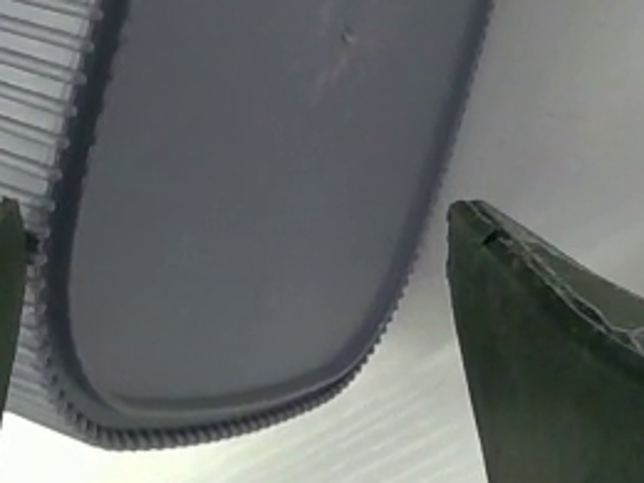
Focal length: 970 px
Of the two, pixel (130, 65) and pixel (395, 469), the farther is pixel (395, 469).
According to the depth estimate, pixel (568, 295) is 11 centimetres from the camera.
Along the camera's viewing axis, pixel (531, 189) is 32 centimetres out.
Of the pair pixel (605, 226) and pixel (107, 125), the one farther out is pixel (605, 226).
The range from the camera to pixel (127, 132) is 17 centimetres.
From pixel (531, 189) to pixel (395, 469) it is 10 centimetres.
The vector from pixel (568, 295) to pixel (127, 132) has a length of 9 centimetres.
